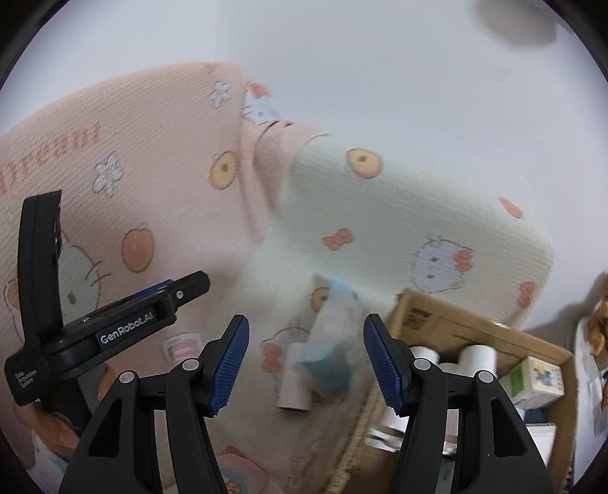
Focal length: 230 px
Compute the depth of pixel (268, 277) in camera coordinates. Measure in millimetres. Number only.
436
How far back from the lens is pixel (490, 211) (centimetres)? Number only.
27.0
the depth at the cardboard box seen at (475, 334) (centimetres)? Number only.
18.7
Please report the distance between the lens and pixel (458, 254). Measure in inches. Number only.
12.8
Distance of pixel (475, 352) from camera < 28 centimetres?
Yes
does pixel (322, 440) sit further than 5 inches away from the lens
Yes
